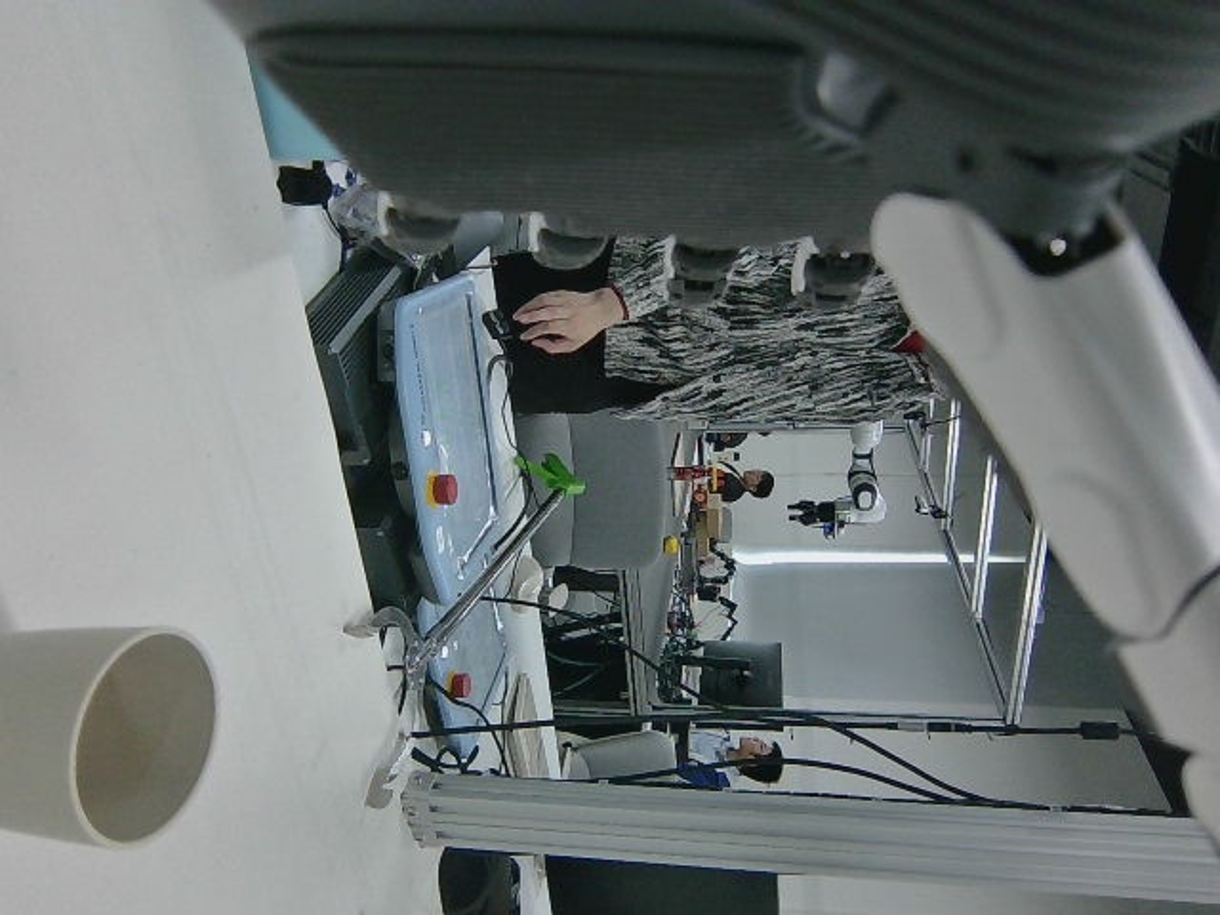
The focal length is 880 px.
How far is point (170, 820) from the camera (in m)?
0.33
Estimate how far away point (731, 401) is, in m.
1.45
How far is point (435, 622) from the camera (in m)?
0.91
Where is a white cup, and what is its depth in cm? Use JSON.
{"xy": [107, 710], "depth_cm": 36.1}
